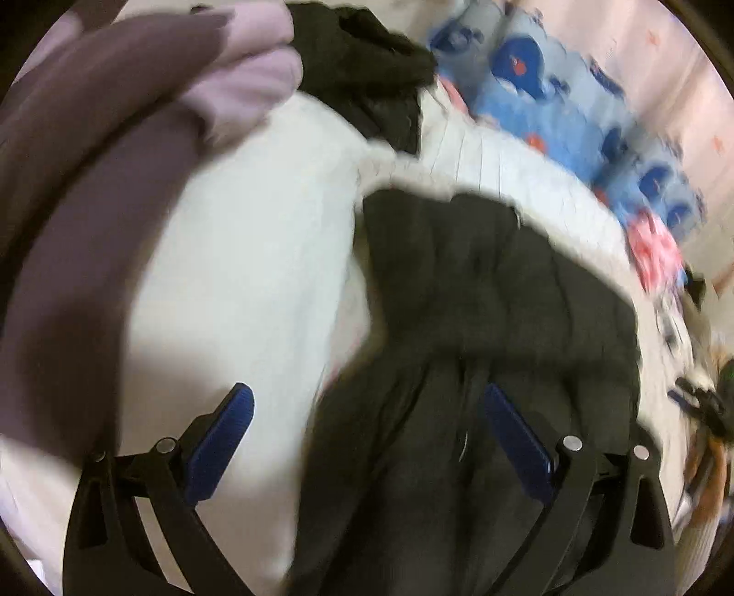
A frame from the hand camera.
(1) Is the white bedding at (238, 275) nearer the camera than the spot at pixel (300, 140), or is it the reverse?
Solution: The white bedding at (238, 275)
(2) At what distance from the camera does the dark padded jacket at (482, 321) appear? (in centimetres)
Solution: Approx. 22.6 cm
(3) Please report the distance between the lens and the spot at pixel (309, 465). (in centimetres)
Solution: Approx. 14.5 cm
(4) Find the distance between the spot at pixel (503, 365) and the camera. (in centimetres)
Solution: Approx. 21.7 cm
